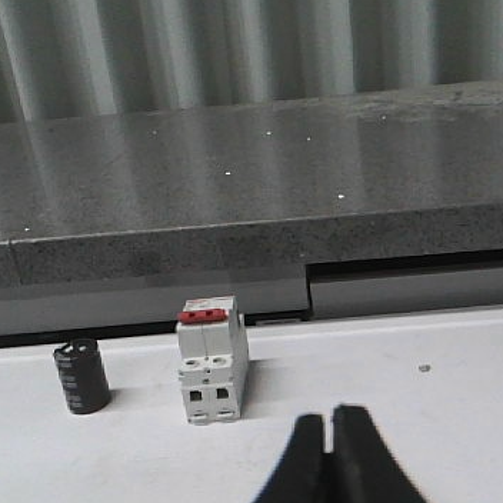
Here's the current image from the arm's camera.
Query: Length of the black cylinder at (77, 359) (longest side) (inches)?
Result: I make the black cylinder at (77, 359) about 2.1 in.
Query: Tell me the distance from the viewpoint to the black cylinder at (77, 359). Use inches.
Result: Around 19.1 in.
